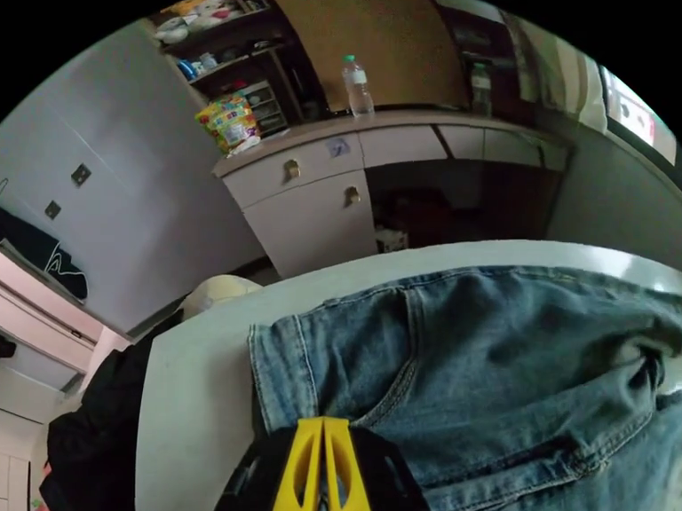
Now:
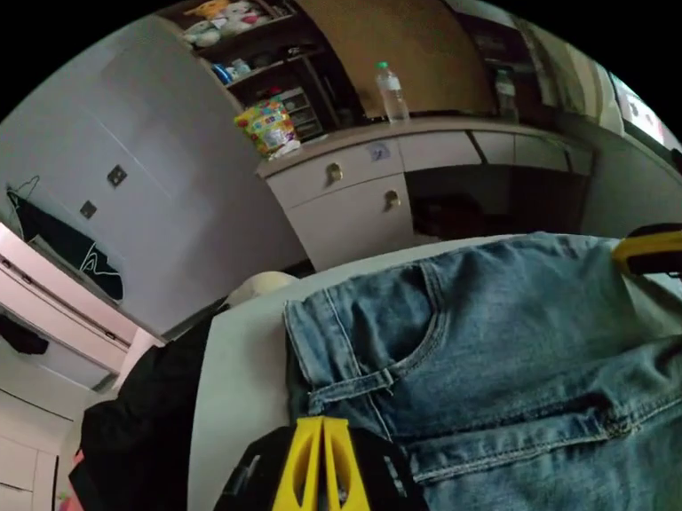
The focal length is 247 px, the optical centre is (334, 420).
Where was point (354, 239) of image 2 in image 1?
[317, 235]
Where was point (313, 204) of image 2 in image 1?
[274, 200]
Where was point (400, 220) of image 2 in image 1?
[360, 216]
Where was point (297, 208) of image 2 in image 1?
[259, 204]
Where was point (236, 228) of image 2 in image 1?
[199, 223]
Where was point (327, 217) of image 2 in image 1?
[289, 213]
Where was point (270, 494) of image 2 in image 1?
on the gripper
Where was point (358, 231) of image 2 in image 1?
[321, 227]
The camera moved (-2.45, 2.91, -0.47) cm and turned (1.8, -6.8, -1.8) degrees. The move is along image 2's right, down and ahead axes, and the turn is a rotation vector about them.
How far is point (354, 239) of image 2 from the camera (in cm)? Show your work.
In image 1: (317, 235)
Lens distortion: too large to triangulate
Depth ~ 80.9 cm
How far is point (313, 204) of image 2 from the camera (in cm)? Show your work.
In image 1: (274, 200)
Lens distortion: too large to triangulate
Depth ~ 65.0 cm
